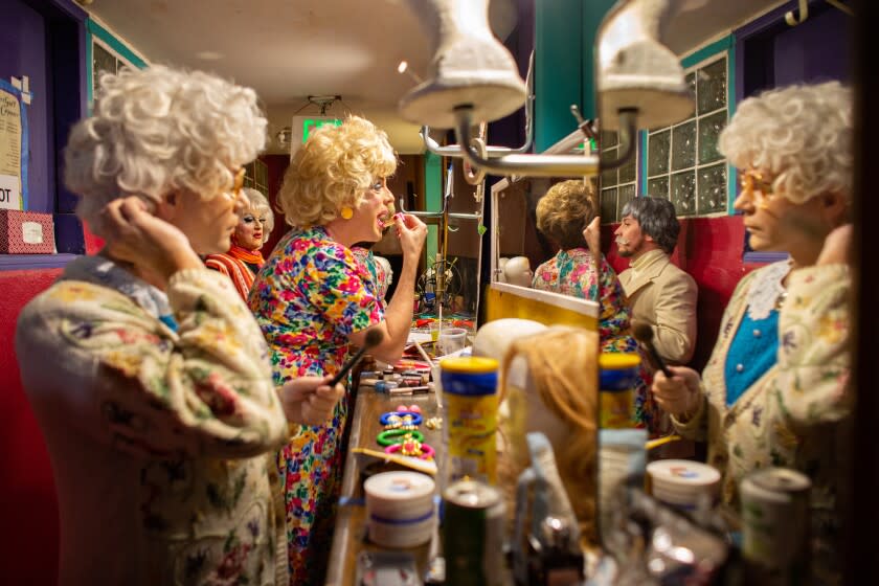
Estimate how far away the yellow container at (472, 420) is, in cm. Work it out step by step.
Opposite edges: (469, 356), (469, 477)
Physical size ≈ 14.8 cm
Size in pixels = 477 - 356 = 121 px
Focal length ≈ 560 px
Depth = focal length · physical size / size in pixels = 560 · 14.8 / 121 = 68.5 cm
